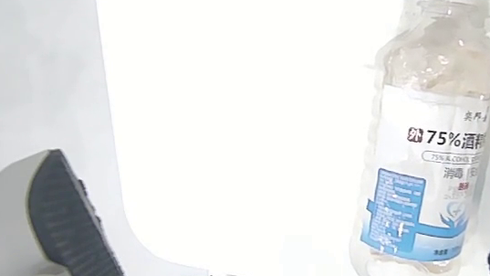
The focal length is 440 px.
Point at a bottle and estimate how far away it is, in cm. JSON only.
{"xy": [440, 72], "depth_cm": 21.2}
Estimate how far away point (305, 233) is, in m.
0.332
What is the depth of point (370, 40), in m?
0.277
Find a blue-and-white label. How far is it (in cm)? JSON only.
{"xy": [432, 140], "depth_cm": 21.9}
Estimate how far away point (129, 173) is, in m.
0.390
